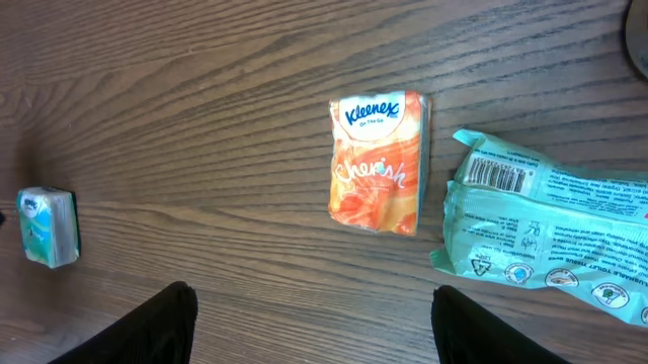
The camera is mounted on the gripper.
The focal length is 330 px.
Imagine someone sliding the teal wipes pack at pixel (x=552, y=238) over to the orange pack at pixel (x=377, y=166). Right or left, in the image? -> left
Does the orange pack at pixel (x=377, y=166) have a width smaller than 10 cm? -> yes
Toward the teal wipes pack at pixel (x=552, y=238), does the orange pack at pixel (x=377, y=166) need to move up or down in the image? -> down
